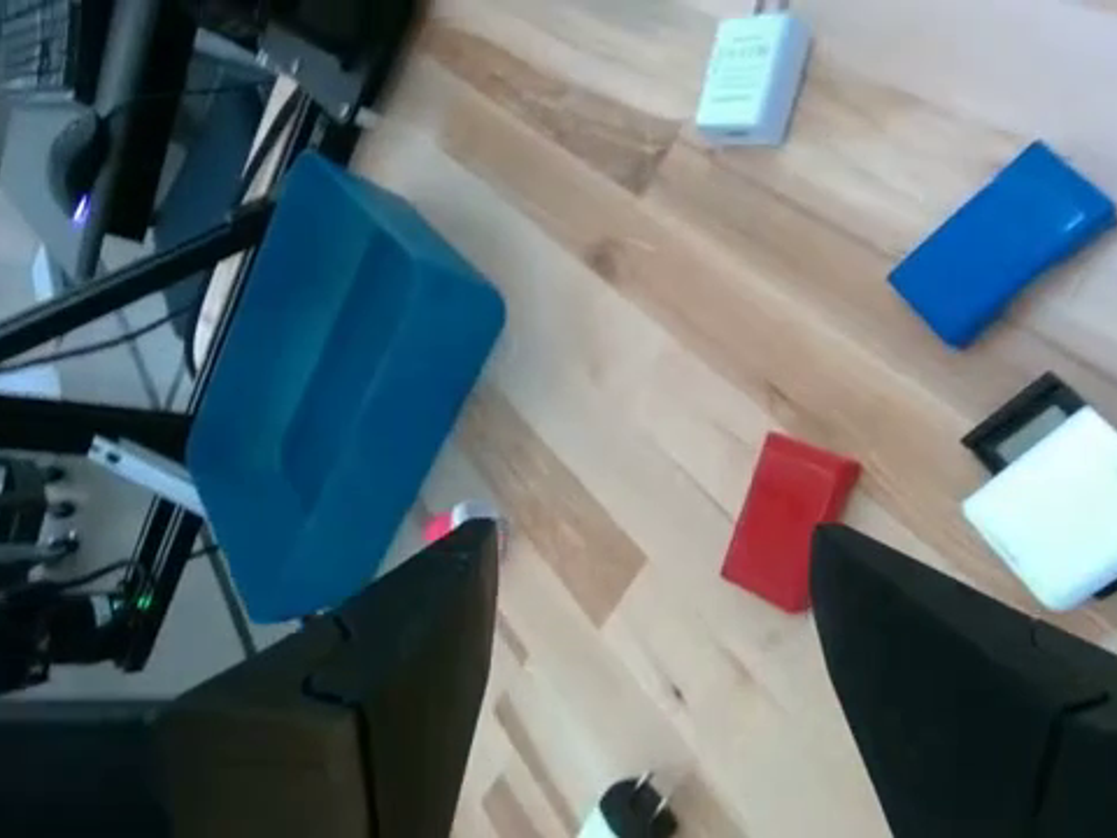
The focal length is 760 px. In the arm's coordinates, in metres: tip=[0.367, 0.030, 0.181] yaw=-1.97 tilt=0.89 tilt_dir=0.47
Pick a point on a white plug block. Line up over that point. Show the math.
White plug block: pixel (1085, 503)
Going straight down, the gripper lands at: (984, 552)
Offset right in the picture ≈ 0.026 m
Offset up in the picture ≈ 0.012 m
Picture right, in the arm's axes = (cos(yaw), sin(yaw)) = (cos(-1.97), sin(-1.97)) = (-0.389, -0.921)
Picture up, in the arm's axes = (-sin(yaw), cos(yaw)) = (0.921, -0.389)
Move = offset right × picture right + offset up × picture up = 0.026 × (-0.389, -0.921) + 0.012 × (0.921, -0.389) = (0.001, -0.029) m
Target = tip + move = (0.367, 0.030) + (0.001, -0.029) = (0.368, 0.001) m
Distance to move = √(0.001² + (-0.029)²) = 0.029 m
Lined up before moving (within 0.02 m)? 0.029 ≥ 0.02, so no
